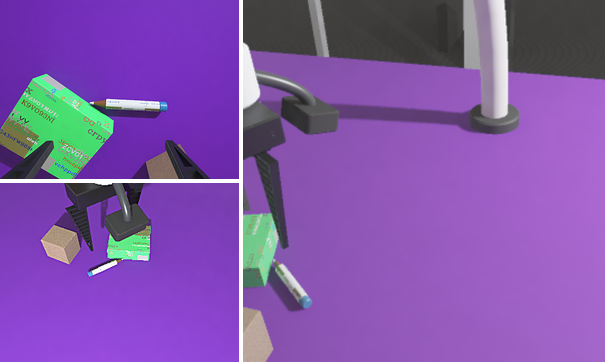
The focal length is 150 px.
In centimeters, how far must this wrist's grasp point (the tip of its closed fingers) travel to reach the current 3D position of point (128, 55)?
10.6

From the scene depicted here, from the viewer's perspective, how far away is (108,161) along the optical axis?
8.76 inches

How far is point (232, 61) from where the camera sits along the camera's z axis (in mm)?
185

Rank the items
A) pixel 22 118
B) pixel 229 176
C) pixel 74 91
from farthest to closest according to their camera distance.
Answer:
pixel 229 176 > pixel 74 91 > pixel 22 118

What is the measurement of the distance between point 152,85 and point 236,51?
10.5 cm

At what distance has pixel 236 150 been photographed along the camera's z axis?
0.218 meters

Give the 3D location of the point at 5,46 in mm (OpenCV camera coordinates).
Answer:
(-134, -51, 180)

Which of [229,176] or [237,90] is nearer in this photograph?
[237,90]

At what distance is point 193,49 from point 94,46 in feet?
0.379

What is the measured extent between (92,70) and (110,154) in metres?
0.122

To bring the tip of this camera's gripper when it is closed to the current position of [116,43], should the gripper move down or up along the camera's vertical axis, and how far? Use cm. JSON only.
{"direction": "up", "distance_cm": 9.7}

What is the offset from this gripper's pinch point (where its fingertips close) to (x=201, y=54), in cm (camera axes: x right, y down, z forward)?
(10.5, -8.5, 6.1)

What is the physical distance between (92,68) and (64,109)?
0.192 feet

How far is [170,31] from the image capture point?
176mm

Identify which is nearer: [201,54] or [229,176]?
[201,54]

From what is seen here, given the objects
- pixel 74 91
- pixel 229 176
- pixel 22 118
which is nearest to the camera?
pixel 22 118

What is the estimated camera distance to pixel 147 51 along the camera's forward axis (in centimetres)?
18.2

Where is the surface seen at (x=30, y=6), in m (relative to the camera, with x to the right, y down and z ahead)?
(-0.099, -0.092, 0.169)

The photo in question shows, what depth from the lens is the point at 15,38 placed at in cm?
17.8

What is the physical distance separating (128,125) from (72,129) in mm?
74

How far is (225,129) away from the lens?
0.686 feet

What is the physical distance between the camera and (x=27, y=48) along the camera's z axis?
18.1 cm

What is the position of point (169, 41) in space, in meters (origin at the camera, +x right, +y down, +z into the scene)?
(0.058, -0.056, 0.179)

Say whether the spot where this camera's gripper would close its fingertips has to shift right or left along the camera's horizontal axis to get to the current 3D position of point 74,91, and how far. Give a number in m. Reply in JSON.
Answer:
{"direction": "left", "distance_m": 0.049}

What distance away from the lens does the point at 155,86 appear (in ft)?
0.634

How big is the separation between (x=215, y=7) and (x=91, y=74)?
160 millimetres

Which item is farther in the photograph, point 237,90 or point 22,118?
point 237,90
